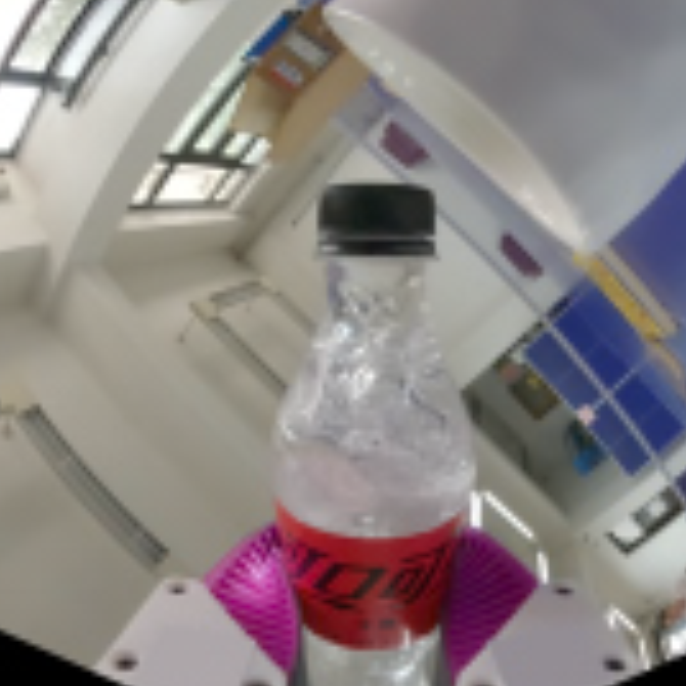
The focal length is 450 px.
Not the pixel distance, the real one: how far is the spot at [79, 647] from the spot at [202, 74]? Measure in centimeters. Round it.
Around 376 cm.
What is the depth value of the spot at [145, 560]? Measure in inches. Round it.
Around 84 in.
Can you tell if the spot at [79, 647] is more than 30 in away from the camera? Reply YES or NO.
YES.
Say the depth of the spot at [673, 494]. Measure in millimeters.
Around 6223 mm.
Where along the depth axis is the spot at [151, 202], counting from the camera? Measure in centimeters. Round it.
Around 448 cm.
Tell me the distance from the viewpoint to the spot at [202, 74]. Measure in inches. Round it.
Around 104 in.
